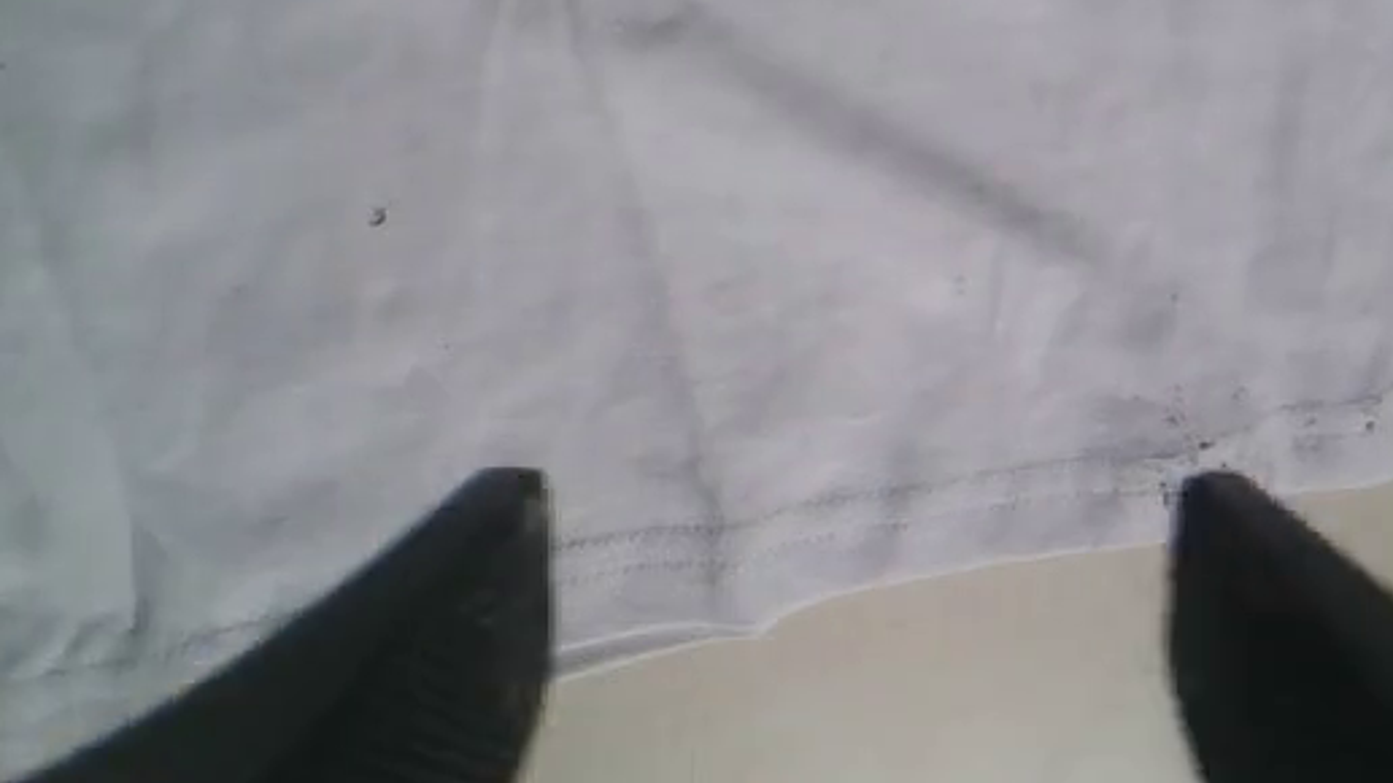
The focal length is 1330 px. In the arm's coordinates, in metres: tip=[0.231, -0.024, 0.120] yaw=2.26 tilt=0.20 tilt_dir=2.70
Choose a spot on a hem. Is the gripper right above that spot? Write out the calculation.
Hem: at (813, 544)
Where the gripper would land: (715, 180)
Error right in the image ≈ 0.019 m
Error up in the image ≈ -0.076 m
Image right, in the arm's axes = (cos(yaw), sin(yaw)) = (cos(2.26), sin(2.26)) = (-0.636, 0.772)
Image up, in the arm's axes = (-sin(yaw), cos(yaw)) = (-0.772, -0.636)
Move = error right × image right + error up × image up = 0.019 × (-0.636, 0.772) + (-0.076) × (-0.772, -0.636) = (0.047, 0.063) m
Target = tip + move = (0.231, -0.024) + (0.047, 0.063) = (0.278, 0.039) m
Distance to move = √(0.047² + 0.063²) = 0.079 m
Lined up (within 0.02 m)? 0.079 ≥ 0.02, so no
